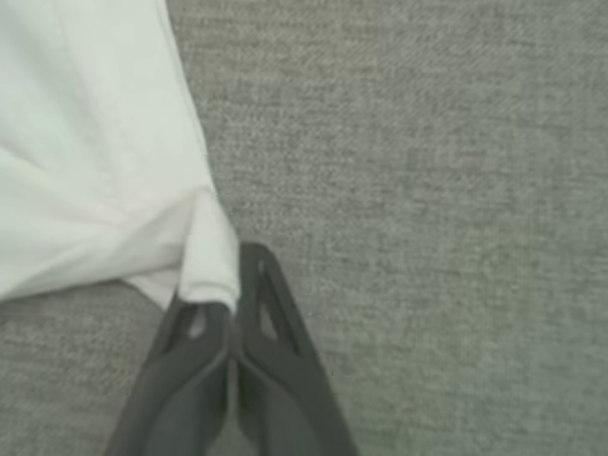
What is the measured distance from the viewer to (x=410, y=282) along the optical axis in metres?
0.117

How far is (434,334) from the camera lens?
117mm

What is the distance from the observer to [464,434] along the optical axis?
0.388 feet

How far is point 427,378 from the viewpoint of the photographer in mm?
117

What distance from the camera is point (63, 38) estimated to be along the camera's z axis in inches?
4.68

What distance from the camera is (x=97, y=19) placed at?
0.397 feet
